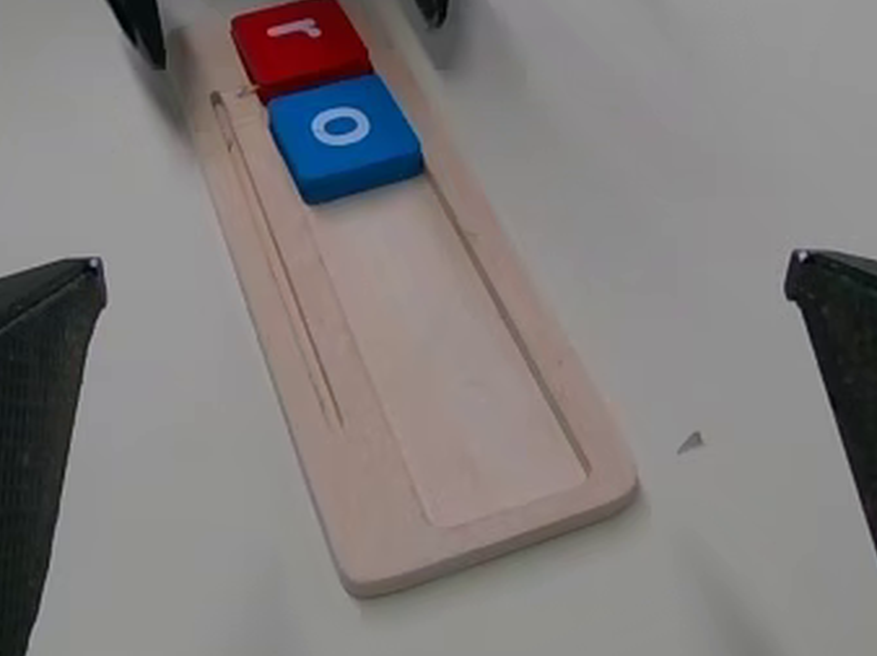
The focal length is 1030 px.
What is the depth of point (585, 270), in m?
0.24
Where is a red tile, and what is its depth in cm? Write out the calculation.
Location: (299, 45)
Edge pixels: (243, 61), (353, 31)
Size in the image = sqrt((353 - 243)^2 + (61 - 31)^2) = 114 px
Physical size ≈ 3.1 cm
Distance from the camera = focal length * physical size / size in the image = 1030 * 3.1 / 114 = 28.0 cm
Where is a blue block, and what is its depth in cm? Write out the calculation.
Location: (346, 136)
Edge pixels: (284, 154), (406, 119)
Size in the image = sqrt((406 - 284)^2 + (154 - 119)^2) = 127 px
Physical size ≈ 3.2 cm
Distance from the camera = focal length * physical size / size in the image = 1030 * 3.2 / 127 = 26.0 cm
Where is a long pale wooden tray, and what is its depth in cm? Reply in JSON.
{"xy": [455, 439], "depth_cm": 21.0}
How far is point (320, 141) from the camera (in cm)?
25.0
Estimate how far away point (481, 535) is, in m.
0.20
